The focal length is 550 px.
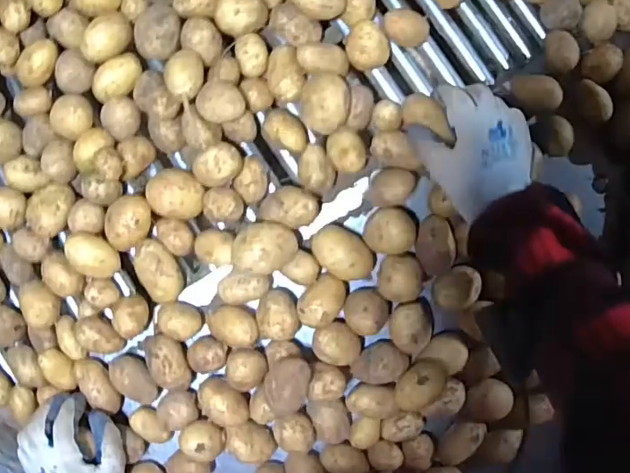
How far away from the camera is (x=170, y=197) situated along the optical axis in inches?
20.00

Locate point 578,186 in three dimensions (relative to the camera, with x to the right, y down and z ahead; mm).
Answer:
(280, -44, 538)

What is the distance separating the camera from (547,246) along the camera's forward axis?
1.300ft

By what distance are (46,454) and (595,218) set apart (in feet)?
1.992

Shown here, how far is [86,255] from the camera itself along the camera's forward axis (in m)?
0.495

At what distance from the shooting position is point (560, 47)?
511 millimetres

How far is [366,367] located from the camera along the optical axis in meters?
0.531

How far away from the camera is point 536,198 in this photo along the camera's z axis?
1.367 feet

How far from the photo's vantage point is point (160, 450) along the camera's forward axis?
553 mm

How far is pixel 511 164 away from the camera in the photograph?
0.438 m

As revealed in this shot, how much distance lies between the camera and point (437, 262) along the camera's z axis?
1.717 ft

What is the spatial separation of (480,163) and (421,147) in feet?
0.227

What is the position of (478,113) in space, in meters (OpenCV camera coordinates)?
(0.138, -0.101, 0.442)

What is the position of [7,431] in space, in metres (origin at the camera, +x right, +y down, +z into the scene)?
(-0.354, 0.246, 0.549)
